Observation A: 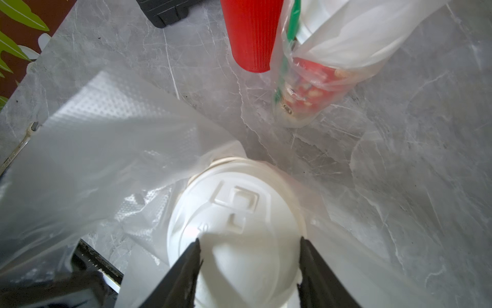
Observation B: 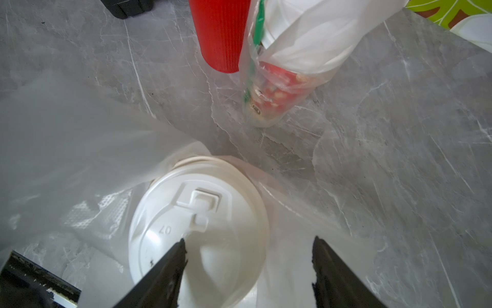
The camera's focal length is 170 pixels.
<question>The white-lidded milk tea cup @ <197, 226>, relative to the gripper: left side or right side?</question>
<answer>left</answer>
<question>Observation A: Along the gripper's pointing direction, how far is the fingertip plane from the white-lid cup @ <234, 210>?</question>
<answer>6 millimetres</answer>
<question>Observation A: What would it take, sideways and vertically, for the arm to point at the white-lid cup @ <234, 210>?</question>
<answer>left by 6 millimetres, up by 23 millimetres</answer>
